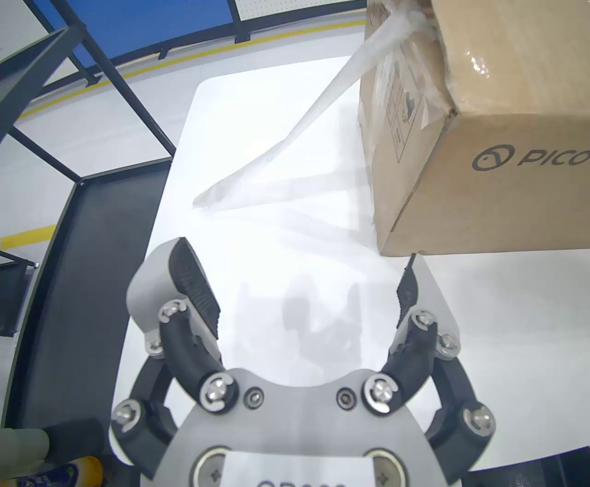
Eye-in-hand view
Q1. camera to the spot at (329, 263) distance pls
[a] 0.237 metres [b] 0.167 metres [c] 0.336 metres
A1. [a] 0.237 metres

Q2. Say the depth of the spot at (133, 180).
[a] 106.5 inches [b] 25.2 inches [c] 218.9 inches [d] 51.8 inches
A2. [b] 25.2 inches

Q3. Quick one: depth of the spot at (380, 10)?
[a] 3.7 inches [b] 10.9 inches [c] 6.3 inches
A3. [c] 6.3 inches

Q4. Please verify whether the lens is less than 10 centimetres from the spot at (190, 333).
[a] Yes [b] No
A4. [a] Yes

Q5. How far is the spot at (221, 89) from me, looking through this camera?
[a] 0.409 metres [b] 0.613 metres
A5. [a] 0.409 metres

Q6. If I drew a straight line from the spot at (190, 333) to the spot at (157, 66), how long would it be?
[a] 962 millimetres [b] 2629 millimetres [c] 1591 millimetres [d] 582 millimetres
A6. [b] 2629 millimetres

